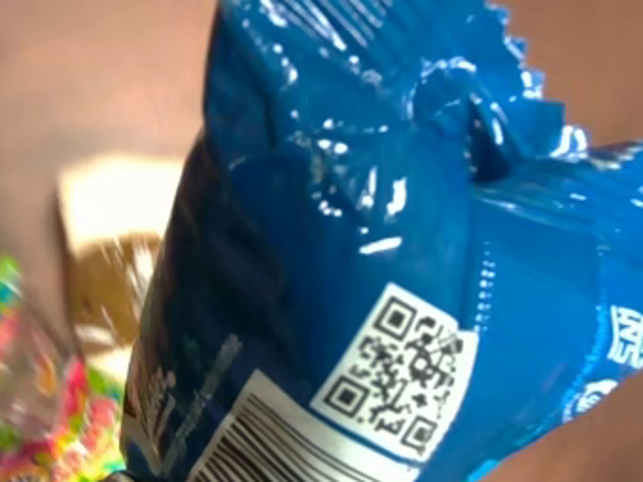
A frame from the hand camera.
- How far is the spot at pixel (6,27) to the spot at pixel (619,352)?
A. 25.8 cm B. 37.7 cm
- B
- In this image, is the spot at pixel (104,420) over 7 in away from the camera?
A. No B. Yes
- B
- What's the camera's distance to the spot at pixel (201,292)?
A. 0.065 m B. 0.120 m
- A
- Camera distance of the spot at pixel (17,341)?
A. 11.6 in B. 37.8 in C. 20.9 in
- A
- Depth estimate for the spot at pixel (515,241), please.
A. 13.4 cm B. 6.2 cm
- B
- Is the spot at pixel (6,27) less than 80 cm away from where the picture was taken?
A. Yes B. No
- A
